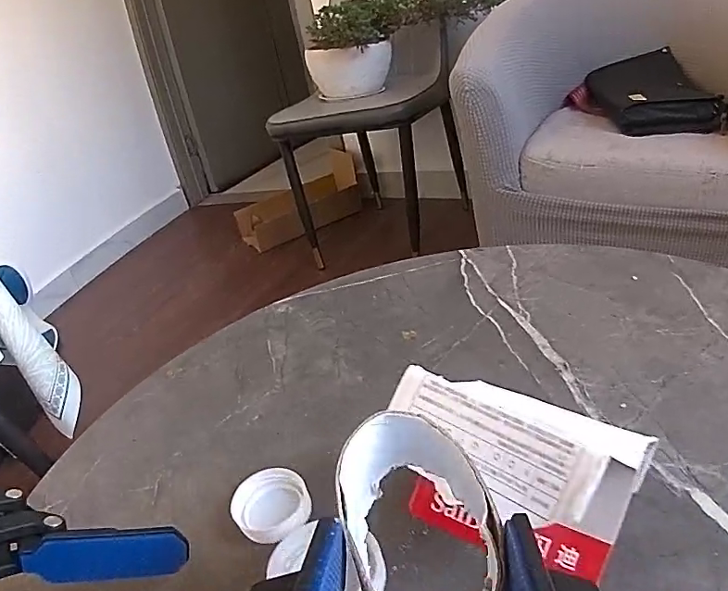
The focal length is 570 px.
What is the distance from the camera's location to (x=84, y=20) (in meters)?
1.854

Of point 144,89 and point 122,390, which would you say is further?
point 144,89

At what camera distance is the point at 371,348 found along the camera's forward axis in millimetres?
289

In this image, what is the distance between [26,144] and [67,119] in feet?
0.644

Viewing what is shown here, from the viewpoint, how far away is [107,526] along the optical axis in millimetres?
223

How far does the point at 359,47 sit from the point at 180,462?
4.065 feet

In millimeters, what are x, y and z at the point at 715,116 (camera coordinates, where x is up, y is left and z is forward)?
(378, -666, 920)

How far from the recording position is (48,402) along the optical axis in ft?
2.162

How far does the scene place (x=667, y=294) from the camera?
0.900 feet

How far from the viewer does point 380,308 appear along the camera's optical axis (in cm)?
32.1

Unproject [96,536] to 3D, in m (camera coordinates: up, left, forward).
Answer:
(-0.076, 0.091, 0.162)

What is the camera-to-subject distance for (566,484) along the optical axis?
13.4 cm

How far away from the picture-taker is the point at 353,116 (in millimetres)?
1269

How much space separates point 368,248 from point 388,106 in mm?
485

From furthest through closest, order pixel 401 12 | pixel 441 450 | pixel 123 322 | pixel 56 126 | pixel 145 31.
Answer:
pixel 145 31 → pixel 56 126 → pixel 123 322 → pixel 401 12 → pixel 441 450

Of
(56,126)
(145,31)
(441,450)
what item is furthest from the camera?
(145,31)

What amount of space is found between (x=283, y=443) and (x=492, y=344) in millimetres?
110

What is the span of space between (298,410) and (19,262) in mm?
1991

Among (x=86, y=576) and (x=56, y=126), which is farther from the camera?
(x=56, y=126)

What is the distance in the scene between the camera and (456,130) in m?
1.566

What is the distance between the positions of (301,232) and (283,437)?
1579 mm

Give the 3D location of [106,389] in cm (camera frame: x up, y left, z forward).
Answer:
(-21.6, 65.6, 132.6)
